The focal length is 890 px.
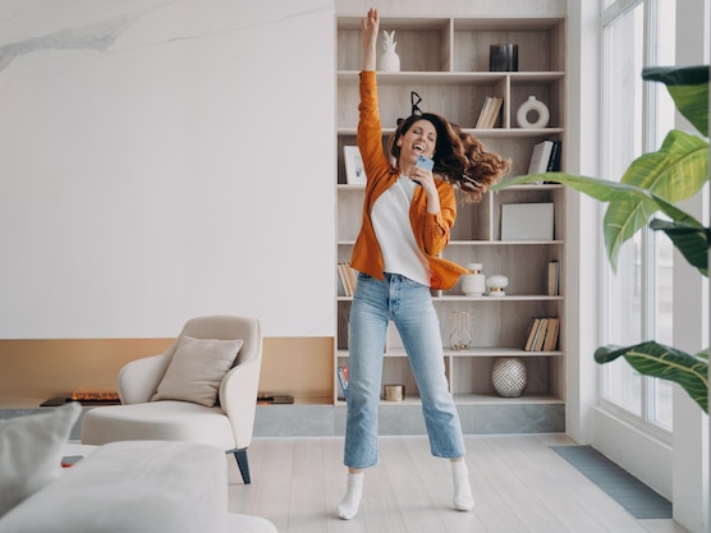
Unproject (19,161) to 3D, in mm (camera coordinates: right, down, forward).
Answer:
(-1904, -595, 5020)

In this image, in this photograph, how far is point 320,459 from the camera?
467 cm

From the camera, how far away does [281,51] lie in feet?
16.7

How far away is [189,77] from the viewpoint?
16.6 feet

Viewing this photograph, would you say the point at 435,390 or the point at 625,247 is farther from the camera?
the point at 625,247

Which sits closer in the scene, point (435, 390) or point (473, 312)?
point (435, 390)

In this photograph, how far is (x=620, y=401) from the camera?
471 cm

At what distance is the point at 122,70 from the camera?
505 centimetres

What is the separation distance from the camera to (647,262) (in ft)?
13.9

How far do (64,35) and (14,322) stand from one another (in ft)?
5.44

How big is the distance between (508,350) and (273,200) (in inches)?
67.4

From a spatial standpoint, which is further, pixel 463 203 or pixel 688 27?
pixel 463 203

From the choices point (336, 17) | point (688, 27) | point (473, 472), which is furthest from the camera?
point (336, 17)

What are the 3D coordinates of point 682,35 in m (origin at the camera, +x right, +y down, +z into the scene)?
(1.30, -0.92, 3.53)

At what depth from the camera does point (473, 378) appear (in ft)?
18.5

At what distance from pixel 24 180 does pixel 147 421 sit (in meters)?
2.02

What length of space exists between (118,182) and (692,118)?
4016mm

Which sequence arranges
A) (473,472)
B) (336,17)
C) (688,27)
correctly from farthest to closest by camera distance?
(336,17) > (473,472) > (688,27)

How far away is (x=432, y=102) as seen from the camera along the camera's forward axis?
18.3 feet

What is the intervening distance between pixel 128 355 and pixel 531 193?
9.07 ft

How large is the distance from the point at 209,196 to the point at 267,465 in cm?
158

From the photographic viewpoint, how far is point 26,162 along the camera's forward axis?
16.5ft

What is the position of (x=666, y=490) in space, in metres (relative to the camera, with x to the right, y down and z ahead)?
(1.37, 0.99, 3.92)
